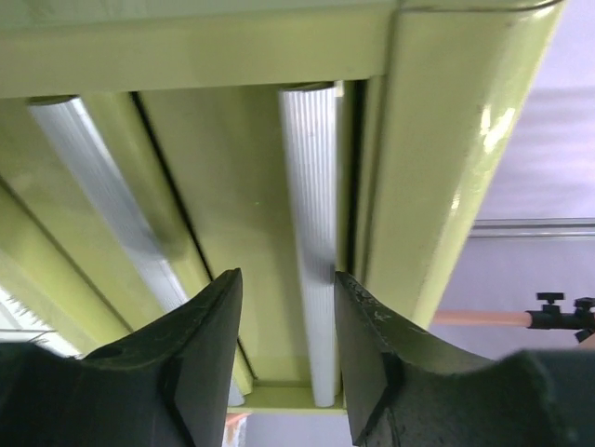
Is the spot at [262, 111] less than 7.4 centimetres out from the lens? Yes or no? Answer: no
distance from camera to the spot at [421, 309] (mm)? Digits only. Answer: 150
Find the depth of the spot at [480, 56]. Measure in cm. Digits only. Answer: 7.5
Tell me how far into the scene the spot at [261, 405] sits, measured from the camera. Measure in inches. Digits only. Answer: 10.7
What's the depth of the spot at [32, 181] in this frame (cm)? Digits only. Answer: 12.4
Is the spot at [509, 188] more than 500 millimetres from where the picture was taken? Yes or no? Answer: yes
